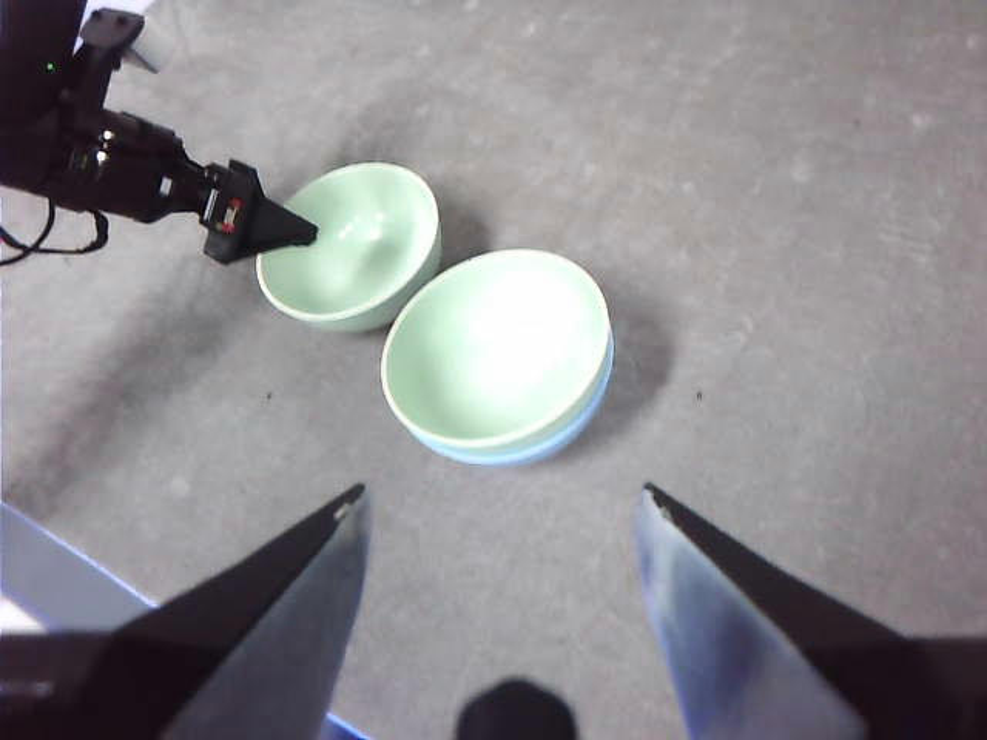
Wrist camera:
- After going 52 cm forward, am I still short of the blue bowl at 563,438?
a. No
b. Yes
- a.
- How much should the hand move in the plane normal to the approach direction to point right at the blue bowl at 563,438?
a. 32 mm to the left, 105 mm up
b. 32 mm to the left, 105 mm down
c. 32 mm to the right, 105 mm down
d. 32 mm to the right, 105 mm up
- c.
